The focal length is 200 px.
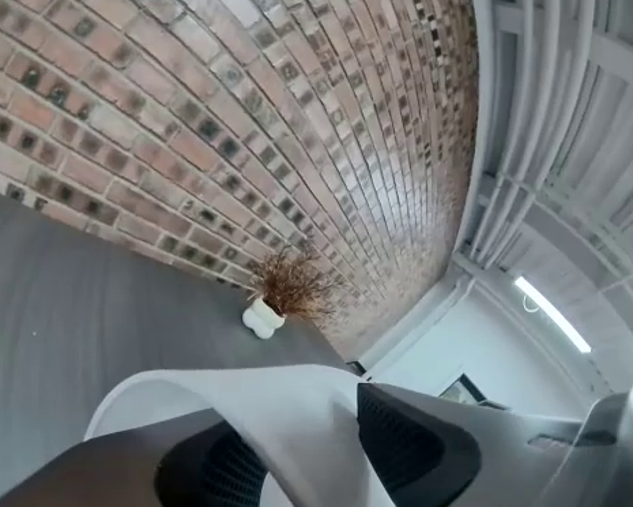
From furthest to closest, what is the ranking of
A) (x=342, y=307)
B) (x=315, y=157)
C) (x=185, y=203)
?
1. (x=342, y=307)
2. (x=315, y=157)
3. (x=185, y=203)

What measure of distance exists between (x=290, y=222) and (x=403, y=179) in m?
0.64

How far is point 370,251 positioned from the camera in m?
1.21

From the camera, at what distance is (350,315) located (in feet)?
5.44

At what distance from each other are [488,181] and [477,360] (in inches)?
99.02

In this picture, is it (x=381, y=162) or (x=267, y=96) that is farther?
(x=381, y=162)

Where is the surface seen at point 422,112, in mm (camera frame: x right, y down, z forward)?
(457, -628, 779)

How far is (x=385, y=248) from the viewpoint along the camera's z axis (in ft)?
4.28

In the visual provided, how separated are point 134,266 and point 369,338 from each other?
113.02 inches

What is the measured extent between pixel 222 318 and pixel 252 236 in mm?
316

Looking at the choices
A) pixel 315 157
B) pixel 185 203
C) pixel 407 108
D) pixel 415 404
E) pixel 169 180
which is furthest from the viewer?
pixel 407 108

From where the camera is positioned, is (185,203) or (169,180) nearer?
(169,180)

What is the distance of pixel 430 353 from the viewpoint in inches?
107.30

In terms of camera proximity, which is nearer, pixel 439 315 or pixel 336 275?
pixel 336 275

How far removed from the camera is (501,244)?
1.85 m

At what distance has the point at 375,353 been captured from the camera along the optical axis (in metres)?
3.06

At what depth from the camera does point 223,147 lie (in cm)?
47.1

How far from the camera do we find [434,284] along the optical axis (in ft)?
10.24

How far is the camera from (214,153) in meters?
0.47

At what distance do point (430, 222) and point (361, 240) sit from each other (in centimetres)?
80.1

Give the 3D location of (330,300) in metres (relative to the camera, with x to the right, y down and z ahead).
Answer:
(0.087, 0.295, 1.274)

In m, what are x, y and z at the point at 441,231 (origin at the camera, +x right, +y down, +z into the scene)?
(1.170, -0.237, 1.792)

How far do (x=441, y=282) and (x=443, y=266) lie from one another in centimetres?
55.1
